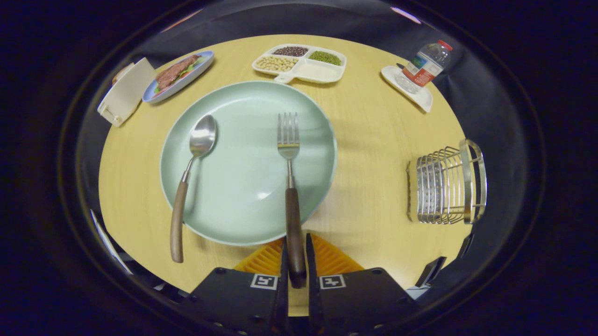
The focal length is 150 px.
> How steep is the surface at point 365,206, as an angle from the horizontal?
~0°
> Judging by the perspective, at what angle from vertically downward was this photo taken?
~13°
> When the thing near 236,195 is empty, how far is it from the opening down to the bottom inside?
~2.2 centimeters
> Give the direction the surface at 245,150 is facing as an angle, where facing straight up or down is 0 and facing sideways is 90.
~2°
